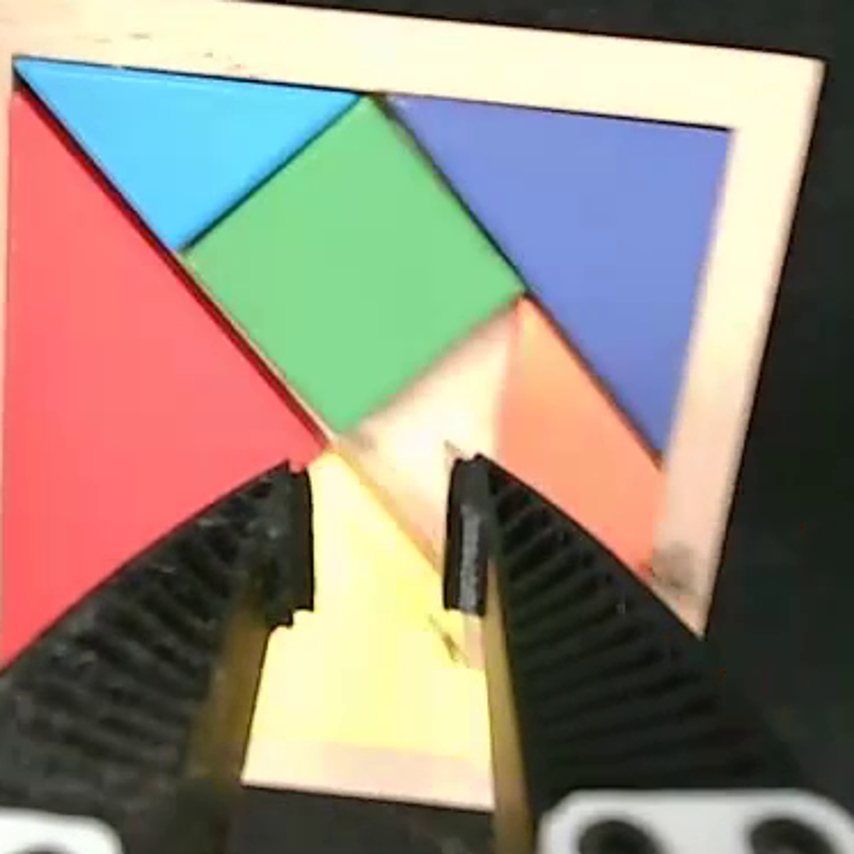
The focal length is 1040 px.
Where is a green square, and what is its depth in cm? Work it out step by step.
Location: (353, 266)
Edge pixels: (261, 351), (447, 191)
Size in the image = √((447 - 261)² + (351 - 191)²) = 245 px
Actual size ≈ 3.8 cm
Distance = focal length · actual size / size in the image = 1040 · 3.8 / 245 = 16.1 cm
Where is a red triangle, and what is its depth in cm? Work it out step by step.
Location: (145, 410)
Edge pixels: (6, 376), (276, 382)
Size in the image = √((276 - 6)² + (382 - 376)²) = 270 px
Actual size ≈ 4.2 cm
Distance = focal length · actual size / size in the image = 1040 · 4.2 / 270 = 16.2 cm
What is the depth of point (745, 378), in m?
0.163
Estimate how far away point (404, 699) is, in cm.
17.5
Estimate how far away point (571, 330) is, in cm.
16.1
